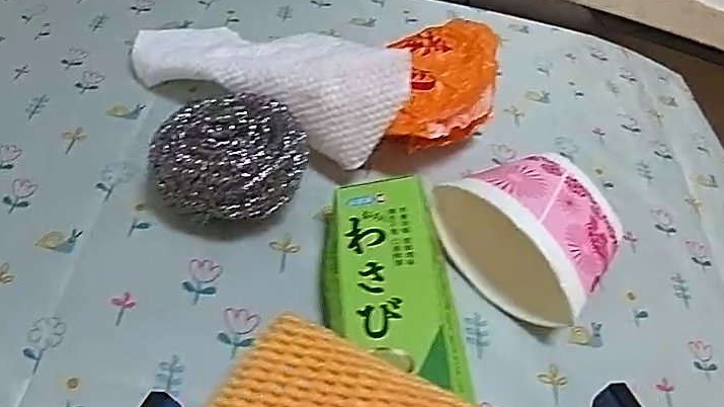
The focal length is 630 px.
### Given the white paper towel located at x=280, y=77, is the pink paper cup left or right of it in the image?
right

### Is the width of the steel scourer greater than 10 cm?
no

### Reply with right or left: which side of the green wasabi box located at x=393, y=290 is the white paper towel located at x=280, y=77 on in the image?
left

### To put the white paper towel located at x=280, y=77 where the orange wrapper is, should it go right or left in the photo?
right

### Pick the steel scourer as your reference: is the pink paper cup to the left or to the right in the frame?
right

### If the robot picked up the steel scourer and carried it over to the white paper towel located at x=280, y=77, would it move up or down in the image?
up

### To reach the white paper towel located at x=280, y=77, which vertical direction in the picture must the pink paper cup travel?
up

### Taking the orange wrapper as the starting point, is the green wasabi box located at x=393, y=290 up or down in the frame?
down

